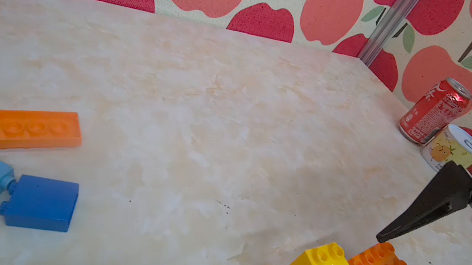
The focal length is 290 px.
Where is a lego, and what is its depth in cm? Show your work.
Location: (18, 128)
Edges: (34, 111), (34, 147)
Span in the image = 147 - 111 = 36 px
Actual span ≈ 3.2 cm
Depth = focal length × actual span / span in the image = 290 × 3.2 / 36 = 25.8 cm
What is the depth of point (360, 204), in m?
0.387
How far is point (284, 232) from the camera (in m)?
0.303
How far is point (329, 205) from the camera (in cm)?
35.9
